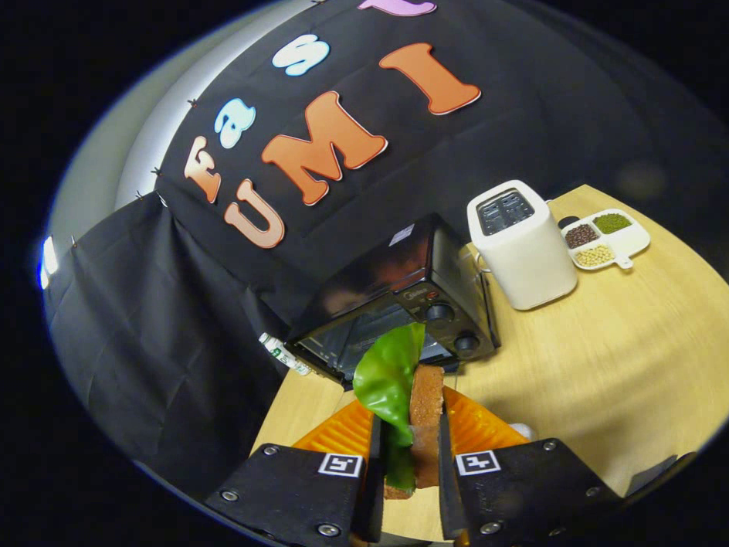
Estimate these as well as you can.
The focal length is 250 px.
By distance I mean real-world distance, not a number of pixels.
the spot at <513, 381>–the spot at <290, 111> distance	35.8 in
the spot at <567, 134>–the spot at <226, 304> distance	58.3 in
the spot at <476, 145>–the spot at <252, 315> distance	46.6 in
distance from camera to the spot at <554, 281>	11.0 in
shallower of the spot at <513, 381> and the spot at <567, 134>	The spot at <513, 381>
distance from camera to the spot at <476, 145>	20.7 in
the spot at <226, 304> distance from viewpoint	42.5 in
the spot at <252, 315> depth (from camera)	44.5 in
